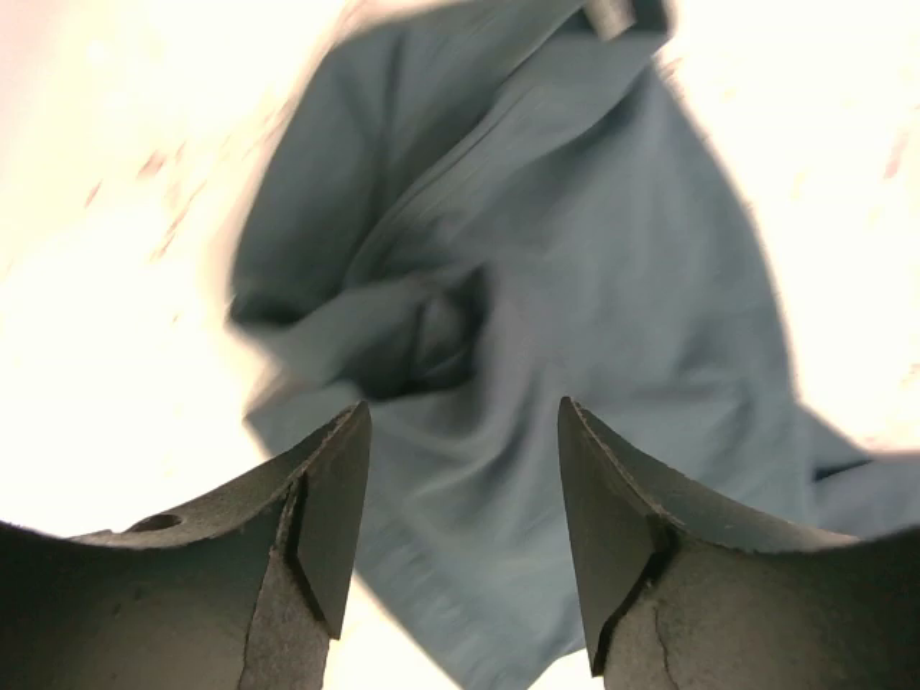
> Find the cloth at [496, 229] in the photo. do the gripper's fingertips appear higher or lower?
lower
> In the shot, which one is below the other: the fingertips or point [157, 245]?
the fingertips
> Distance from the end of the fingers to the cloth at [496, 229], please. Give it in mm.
124 mm
